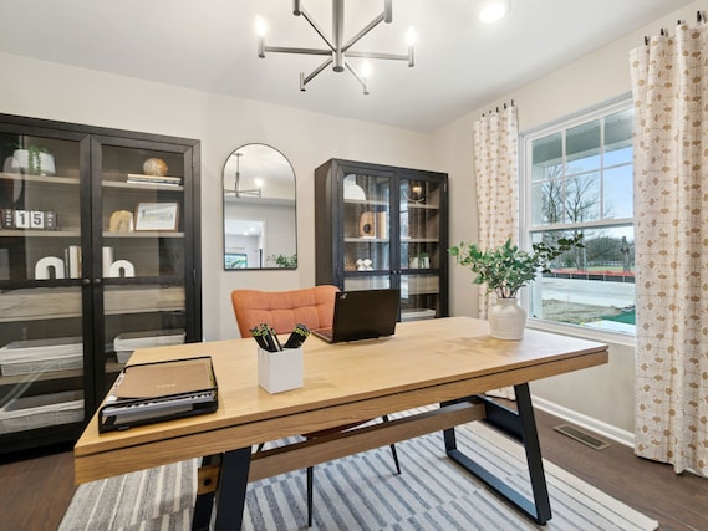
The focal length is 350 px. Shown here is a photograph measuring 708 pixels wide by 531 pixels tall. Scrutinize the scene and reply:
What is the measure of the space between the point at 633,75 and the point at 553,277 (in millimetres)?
1427

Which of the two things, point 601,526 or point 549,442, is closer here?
point 601,526

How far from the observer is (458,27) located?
2026mm

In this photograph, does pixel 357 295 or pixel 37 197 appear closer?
pixel 357 295

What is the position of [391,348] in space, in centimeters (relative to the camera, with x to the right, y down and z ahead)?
(15, 34, 141)

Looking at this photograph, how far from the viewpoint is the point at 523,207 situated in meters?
2.91

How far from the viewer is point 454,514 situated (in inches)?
63.3

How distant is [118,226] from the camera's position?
7.67 feet

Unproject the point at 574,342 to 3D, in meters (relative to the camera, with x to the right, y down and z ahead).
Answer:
(0.96, 0.34, 1.52)

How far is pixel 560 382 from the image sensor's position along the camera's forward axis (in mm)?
2579

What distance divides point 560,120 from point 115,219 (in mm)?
3226

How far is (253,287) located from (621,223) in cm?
273

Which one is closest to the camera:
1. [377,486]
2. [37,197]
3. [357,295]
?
[357,295]

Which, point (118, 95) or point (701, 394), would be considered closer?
point (701, 394)

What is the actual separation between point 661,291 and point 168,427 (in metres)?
2.47

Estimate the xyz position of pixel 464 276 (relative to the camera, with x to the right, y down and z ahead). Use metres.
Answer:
(1.07, 0.11, 3.35)

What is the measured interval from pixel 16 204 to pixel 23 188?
0.10m

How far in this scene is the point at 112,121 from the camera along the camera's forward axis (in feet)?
8.27

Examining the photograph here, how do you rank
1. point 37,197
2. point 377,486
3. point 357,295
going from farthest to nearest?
point 37,197 → point 377,486 → point 357,295

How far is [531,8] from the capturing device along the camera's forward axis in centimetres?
188

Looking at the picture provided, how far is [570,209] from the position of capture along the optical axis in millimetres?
2620

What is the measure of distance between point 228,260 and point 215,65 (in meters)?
1.41

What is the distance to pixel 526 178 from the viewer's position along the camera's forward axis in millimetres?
2893
